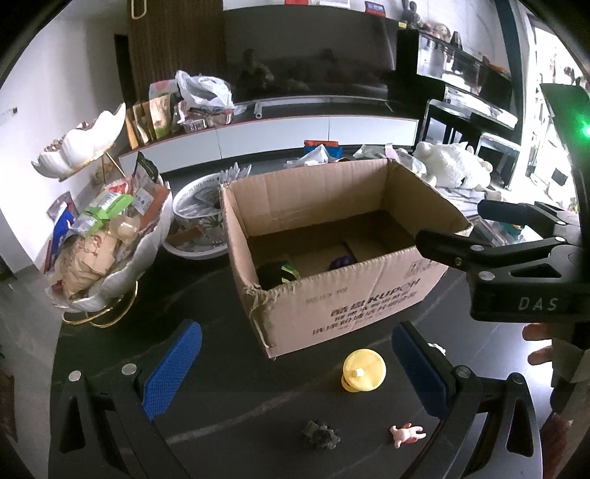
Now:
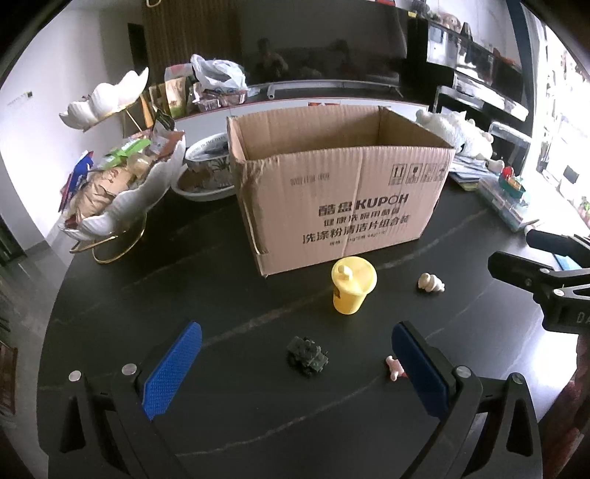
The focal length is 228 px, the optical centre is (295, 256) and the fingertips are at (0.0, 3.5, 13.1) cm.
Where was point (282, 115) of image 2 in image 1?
[283, 178]
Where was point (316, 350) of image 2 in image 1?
[330, 433]
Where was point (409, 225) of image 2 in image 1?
[415, 296]
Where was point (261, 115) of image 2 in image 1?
[259, 179]
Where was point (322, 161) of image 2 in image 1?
[341, 279]
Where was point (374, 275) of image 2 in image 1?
[383, 367]
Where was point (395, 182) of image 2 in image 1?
[410, 274]
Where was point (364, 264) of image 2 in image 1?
[374, 357]
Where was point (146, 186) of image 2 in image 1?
[134, 263]
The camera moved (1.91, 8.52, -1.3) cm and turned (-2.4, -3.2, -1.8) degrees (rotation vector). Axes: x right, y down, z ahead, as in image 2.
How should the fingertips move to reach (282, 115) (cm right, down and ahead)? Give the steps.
In image 1: (283, 178)
Lens distortion: too large to triangulate
Estimated depth ≈ 25.3 cm
Right of the camera ≈ -1.7 cm
Down from the camera ≈ -18.2 cm
Offset = (right, down, depth) − fingertips = (-1.7, -18.2, 25.3) − (0.0, 3.5, 13.1) = (-1.7, -21.7, 12.2) cm
Between the fingers? no
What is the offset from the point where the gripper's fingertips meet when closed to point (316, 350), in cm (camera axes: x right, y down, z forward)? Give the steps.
In image 1: (330, 433)
Lens distortion: too large to triangulate
Estimated depth ≈ 18.6 cm
Right of the camera ≈ 1.8 cm
Down from the camera ≈ 8.2 cm
Offset = (right, down, depth) − fingertips = (1.8, 8.2, 18.6) − (0.0, 3.5, 13.1) = (1.8, 4.7, 5.5) cm
Between the fingers? no
